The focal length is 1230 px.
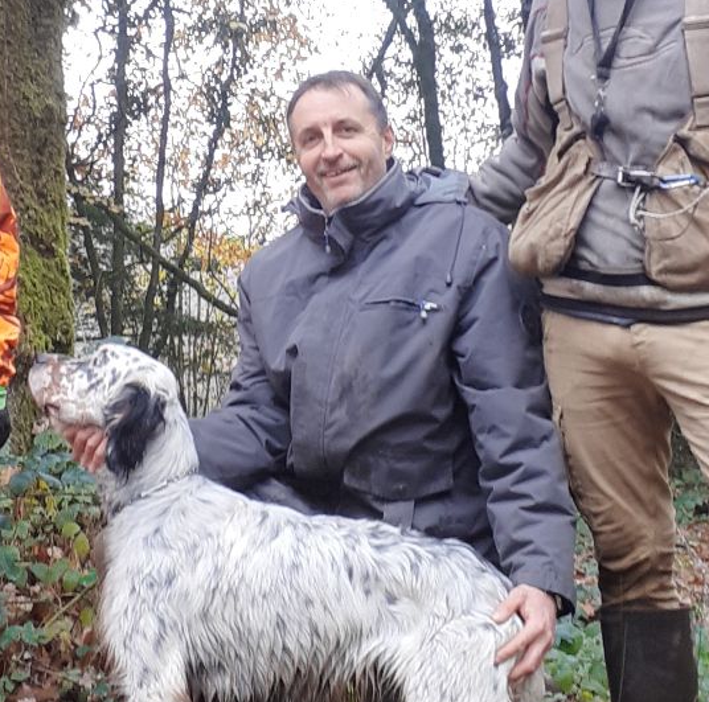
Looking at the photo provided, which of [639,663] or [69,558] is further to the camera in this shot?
[69,558]

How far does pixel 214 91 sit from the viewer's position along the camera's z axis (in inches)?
575

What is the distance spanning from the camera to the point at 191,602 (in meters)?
3.56

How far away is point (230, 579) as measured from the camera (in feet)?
11.6

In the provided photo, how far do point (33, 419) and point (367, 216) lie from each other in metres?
2.38

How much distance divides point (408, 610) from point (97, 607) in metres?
1.40

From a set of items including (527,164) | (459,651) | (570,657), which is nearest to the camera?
(459,651)

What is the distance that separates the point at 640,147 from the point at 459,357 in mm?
788

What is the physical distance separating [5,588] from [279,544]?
1.68 metres

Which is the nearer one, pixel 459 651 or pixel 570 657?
pixel 459 651

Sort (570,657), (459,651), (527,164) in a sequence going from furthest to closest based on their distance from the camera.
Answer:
(570,657) > (527,164) > (459,651)

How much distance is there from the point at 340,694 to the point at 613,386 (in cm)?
121

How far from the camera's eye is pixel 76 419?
374 cm

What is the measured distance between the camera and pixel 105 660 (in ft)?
13.9

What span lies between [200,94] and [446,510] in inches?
454

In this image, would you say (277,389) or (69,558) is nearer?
(277,389)

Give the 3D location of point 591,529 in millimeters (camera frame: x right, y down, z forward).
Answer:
(710, 536, 3733)

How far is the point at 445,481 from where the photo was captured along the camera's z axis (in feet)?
12.3

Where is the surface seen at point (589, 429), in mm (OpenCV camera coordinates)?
(685, 229, 3645)

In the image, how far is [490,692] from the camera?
3.32m

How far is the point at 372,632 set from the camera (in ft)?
11.3

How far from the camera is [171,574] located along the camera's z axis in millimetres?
3573

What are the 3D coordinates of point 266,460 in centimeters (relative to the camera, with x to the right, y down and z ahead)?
(-28, 35, 394)
